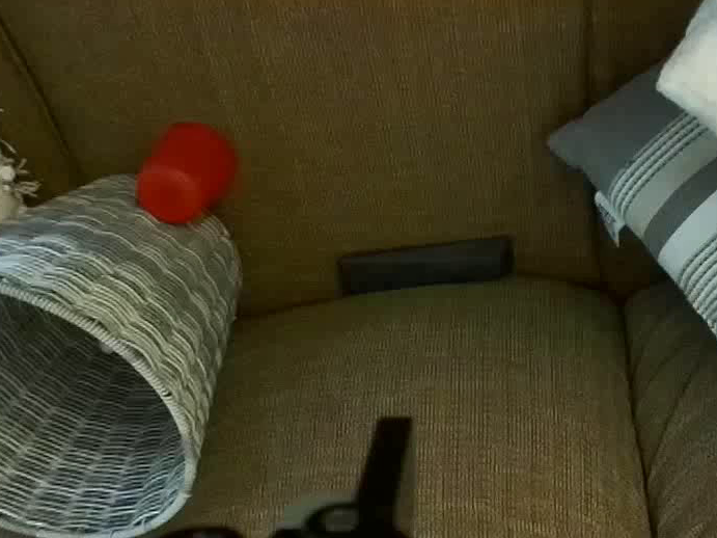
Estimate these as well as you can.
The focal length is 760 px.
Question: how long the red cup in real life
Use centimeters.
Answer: close to 10.0 cm

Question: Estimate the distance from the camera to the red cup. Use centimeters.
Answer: I'd estimate 67.5 cm.

